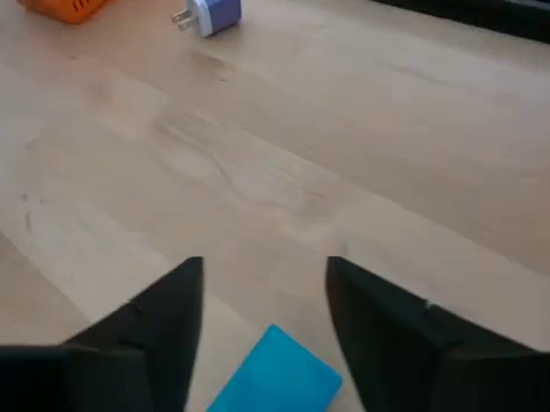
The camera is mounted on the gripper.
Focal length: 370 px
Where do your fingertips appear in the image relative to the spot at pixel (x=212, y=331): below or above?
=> Above
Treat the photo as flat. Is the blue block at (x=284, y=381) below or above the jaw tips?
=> Below
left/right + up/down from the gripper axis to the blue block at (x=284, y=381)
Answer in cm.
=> Right 1.0 cm, down 5.5 cm
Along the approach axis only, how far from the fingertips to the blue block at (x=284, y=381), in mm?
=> 12 mm
